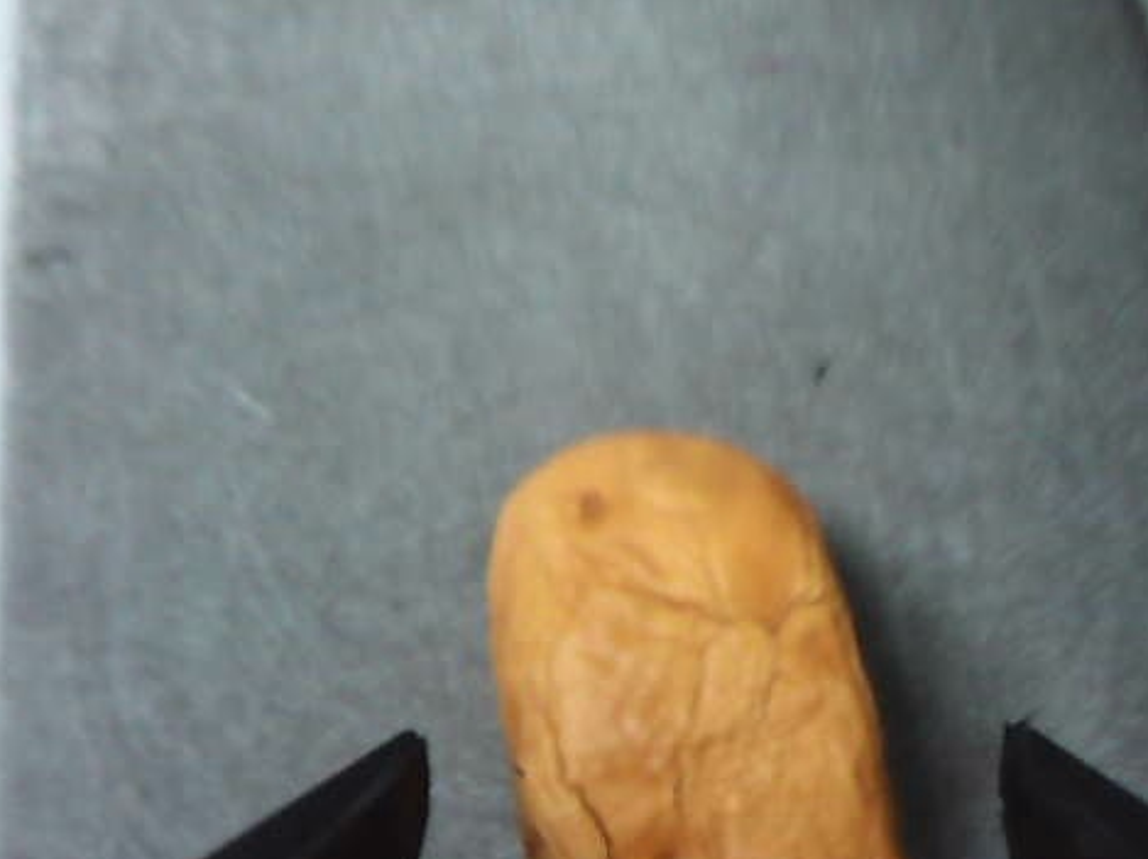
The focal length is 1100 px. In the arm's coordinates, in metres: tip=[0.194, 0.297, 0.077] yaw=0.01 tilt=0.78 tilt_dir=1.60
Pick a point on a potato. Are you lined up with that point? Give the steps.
Potato: pixel (698, 762)
Going straight down, the gripper lands at: (721, 773)
Offset right in the image: about -0.003 m
Offset up in the image: about 0.001 m
Image right, in the arm's axes = (cos(yaw), sin(yaw)) = (cos(0.01), sin(0.01)) = (1.000, 0.010)
Image up, in the arm's axes = (-sin(yaw), cos(yaw)) = (-0.010, 1.000)
Move = offset right * image right + offset up * image up = -0.003 * (1.000, 0.010) + 0.001 * (-0.010, 1.000) = (-0.003, 0.001) m
Goal = tip + move = (0.194, 0.297) + (-0.003, 0.001) = (0.191, 0.298) m
Length of the move = sqrt((-0.003)^2 + 0.001^2) = 0.003 m
Lined up (within 0.02 m)? 0.003 < 0.02, so yes
